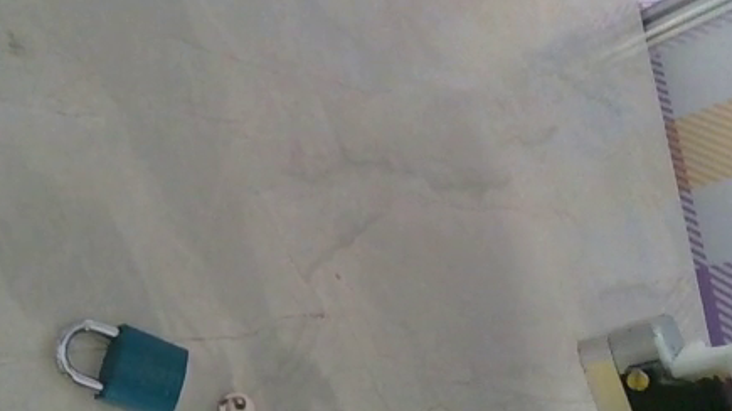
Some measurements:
Q1. what sideways direction should the blue padlock move in to be centred in the image horizontally?
A1. right

Q2. Quick one: the blue padlock wider than 4.6 cm?
A2. no

